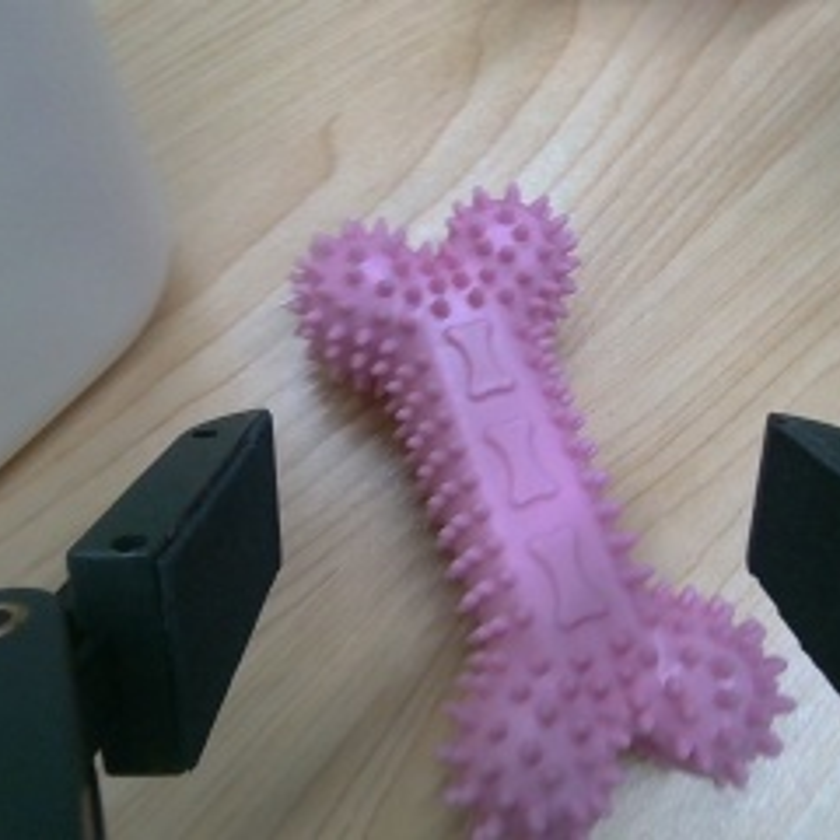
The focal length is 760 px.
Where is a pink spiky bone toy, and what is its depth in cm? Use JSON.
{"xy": [617, 666], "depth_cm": 11.7}
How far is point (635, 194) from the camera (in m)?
0.186
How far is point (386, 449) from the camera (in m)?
0.157
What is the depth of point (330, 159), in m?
0.185
